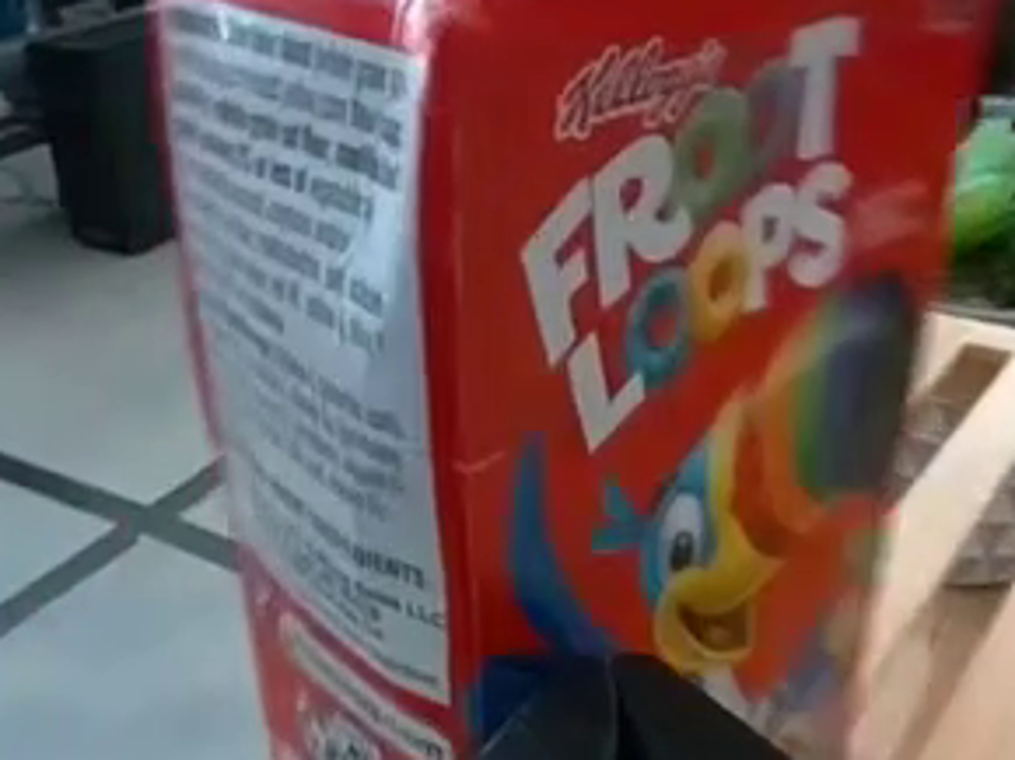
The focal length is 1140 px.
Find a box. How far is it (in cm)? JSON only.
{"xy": [579, 327], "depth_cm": 10.2}
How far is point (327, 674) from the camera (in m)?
0.127
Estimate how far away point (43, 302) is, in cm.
268.1
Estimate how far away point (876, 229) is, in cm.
12.4
